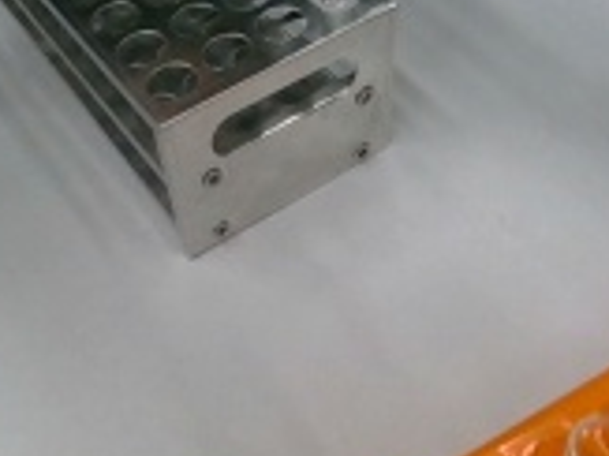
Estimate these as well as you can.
I'd like the distance from the camera to the spot at (569, 39).
A: 27.7 in B: 48.4 in C: 15.9 in D: 84.6 in
C
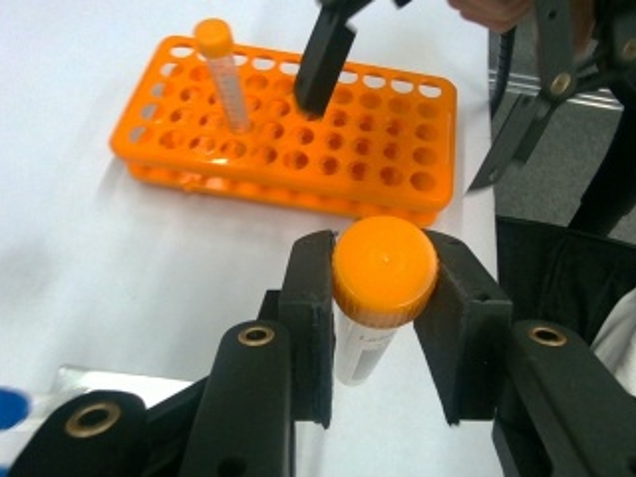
I'd like the distance from the camera to the tube at (384, 277).
A: 5.6 in B: 3.4 in C: 2.1 in
B
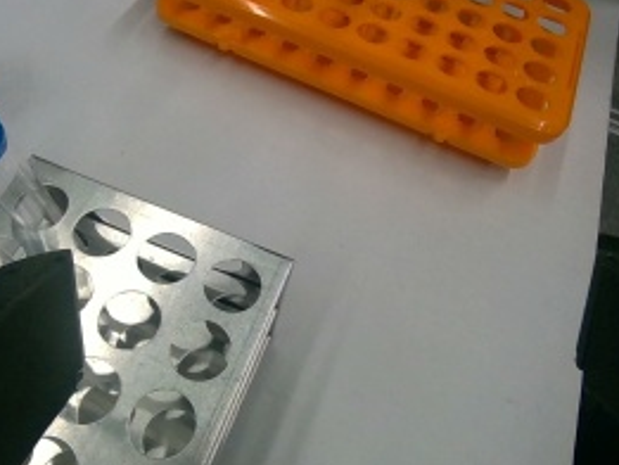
I'd like the distance from the camera to the spot at (437, 357).
A: 16.1 in B: 26.9 in C: 44.9 in D: 9.7 in
D
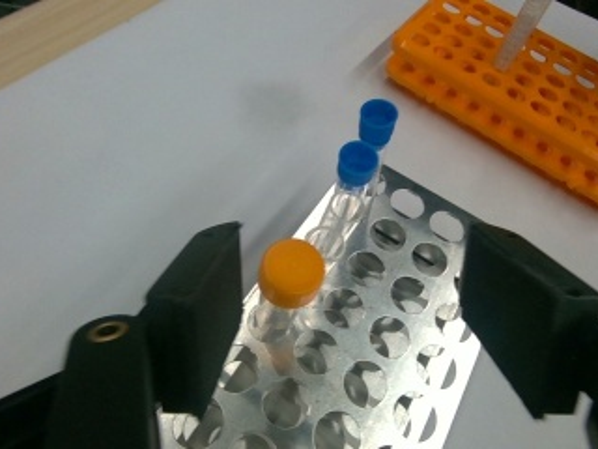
I'd like the distance from the camera to the spot at (483, 232).
A: 5.3 in B: 1.7 in C: 3.6 in D: 2.5 in
C
